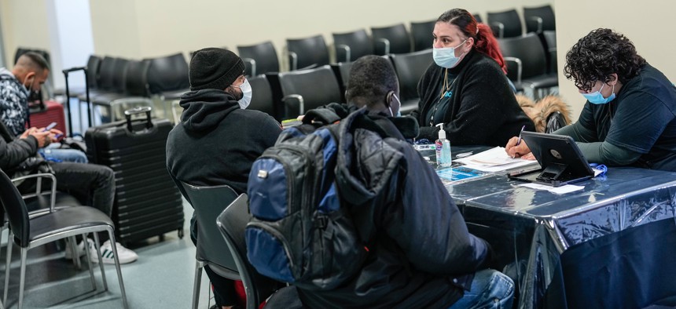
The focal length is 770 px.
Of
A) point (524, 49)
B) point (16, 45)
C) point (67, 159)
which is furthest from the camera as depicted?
point (16, 45)

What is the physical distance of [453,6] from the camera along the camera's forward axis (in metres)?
9.22

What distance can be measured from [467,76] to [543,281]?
1.32 metres

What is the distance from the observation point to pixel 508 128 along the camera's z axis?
326cm

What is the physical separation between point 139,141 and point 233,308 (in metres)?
1.67

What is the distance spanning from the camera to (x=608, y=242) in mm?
2293

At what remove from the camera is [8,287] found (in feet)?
12.3

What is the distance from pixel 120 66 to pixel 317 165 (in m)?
6.35

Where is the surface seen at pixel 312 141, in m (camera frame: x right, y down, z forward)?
(-0.06, -0.03, 1.88)

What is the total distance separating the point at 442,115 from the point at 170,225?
1823 millimetres

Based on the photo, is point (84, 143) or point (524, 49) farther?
point (524, 49)

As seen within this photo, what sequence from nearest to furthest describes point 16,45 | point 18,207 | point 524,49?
point 18,207 → point 524,49 → point 16,45

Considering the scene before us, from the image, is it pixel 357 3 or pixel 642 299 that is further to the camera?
pixel 357 3

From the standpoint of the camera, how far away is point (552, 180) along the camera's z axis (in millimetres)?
2436

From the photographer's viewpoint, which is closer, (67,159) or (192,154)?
(192,154)

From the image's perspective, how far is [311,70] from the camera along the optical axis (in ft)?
20.1

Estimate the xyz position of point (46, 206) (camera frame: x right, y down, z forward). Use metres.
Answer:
(-1.42, 0.25, 3.73)

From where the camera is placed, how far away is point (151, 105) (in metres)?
7.28

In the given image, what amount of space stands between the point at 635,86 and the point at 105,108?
689 cm

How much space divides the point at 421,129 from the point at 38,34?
28.2 ft

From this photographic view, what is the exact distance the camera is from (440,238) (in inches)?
75.7

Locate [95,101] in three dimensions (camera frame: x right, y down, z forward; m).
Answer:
(-2.33, -0.51, 7.36)

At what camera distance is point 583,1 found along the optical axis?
3.74 metres
